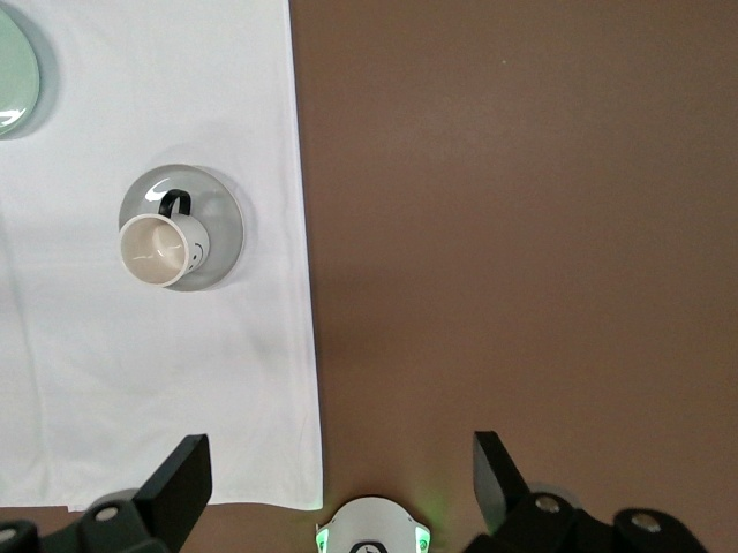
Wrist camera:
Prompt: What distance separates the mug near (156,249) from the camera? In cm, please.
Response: Roughly 61.9 cm.

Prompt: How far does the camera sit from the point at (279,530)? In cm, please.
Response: Estimated at 74.4 cm.

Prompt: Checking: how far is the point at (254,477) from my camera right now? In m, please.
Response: 0.723 m, roughly.

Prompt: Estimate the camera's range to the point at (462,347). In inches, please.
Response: It's roughly 26.4 in from the lens.

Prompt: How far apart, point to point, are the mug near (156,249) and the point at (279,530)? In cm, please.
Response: Estimated: 50.3 cm.

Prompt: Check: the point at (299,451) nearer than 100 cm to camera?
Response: yes

